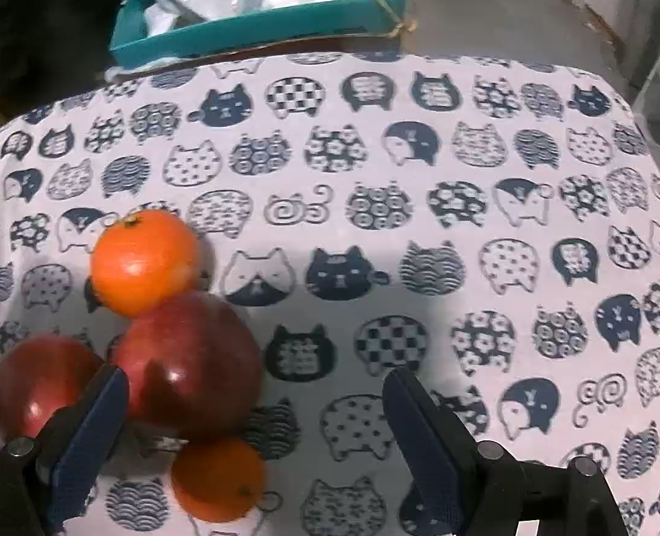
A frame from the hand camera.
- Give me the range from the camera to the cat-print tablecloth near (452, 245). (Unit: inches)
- It's roughly 8.9 inches from the lens.
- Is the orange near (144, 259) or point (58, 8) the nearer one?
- the orange near (144, 259)
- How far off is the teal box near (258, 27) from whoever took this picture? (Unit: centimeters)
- Maybe 35.0 centimeters.
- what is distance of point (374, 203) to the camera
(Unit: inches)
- Approximately 9.3 inches.
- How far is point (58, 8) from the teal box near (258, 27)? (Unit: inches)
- It comes to 14.8 inches.
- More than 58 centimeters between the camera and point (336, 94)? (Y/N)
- N.
